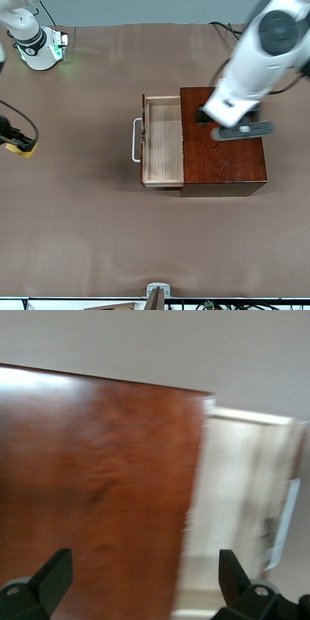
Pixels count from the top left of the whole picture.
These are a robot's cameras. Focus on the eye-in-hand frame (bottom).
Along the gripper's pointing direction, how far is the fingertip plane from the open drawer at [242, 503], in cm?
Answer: 28.1 centimeters.
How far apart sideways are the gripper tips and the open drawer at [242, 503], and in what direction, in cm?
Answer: Right by 15.5 centimeters.
